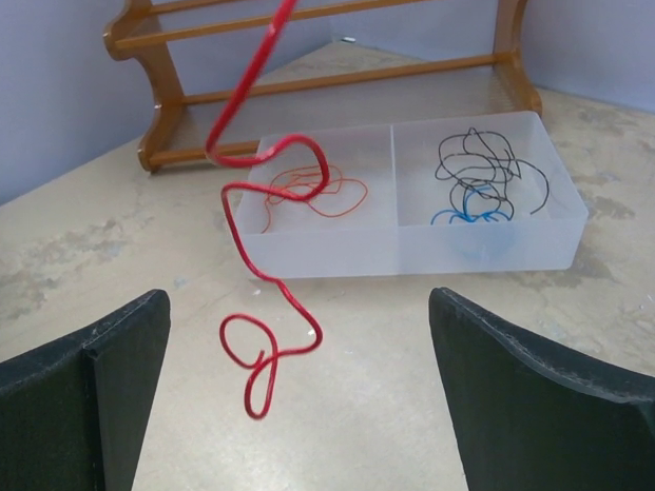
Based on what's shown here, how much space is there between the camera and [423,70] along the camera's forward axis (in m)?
0.669

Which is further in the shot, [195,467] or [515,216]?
[515,216]

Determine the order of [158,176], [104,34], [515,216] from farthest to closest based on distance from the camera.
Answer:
[158,176]
[104,34]
[515,216]

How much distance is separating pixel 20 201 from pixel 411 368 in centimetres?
57.3

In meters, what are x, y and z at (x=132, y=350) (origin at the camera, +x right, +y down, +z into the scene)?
(-0.050, 0.027, 0.114)

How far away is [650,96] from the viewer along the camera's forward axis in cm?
56.5

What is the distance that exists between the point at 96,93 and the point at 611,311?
0.705m

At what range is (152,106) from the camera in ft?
2.421

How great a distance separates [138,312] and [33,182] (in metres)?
0.683

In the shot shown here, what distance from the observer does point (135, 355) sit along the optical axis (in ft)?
0.378

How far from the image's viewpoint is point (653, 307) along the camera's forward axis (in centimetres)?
35.5

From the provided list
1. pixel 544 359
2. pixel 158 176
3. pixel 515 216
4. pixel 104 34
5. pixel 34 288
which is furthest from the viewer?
pixel 158 176

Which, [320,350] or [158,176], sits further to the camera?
[158,176]

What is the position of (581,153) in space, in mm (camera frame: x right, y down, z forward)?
(272, -99, 505)

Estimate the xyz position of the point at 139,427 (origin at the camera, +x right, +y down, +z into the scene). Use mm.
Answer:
(-51, 49, 119)

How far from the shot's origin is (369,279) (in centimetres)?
41.3

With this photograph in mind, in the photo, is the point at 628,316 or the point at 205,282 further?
the point at 205,282

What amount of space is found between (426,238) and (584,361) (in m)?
0.292

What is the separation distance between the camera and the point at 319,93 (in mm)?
692

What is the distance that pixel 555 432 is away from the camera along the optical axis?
0.078 meters

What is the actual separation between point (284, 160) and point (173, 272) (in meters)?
0.185

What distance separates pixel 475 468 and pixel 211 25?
52.3 cm

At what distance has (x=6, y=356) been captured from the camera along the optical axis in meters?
0.402
